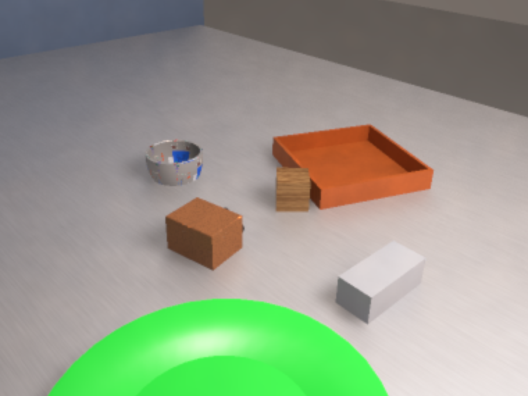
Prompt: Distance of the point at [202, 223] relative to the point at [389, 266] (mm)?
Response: 183 millimetres

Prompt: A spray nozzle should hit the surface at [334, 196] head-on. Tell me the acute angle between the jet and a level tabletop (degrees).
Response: 0°

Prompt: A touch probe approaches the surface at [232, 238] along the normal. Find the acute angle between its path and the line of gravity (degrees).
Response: 90°

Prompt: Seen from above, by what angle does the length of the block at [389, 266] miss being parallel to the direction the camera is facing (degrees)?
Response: 47°

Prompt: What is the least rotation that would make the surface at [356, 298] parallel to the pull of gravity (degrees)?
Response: 1°

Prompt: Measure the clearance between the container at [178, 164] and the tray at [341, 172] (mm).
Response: 105 millimetres

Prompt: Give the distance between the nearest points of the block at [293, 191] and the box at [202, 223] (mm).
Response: 80 millimetres

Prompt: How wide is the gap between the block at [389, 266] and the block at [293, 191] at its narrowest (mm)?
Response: 123 millimetres

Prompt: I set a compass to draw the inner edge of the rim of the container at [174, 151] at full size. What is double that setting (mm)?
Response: 65 millimetres

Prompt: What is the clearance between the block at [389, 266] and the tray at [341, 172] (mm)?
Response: 117 millimetres

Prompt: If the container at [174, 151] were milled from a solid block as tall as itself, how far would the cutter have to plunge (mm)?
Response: 30 millimetres

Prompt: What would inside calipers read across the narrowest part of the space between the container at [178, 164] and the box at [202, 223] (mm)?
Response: 95 millimetres

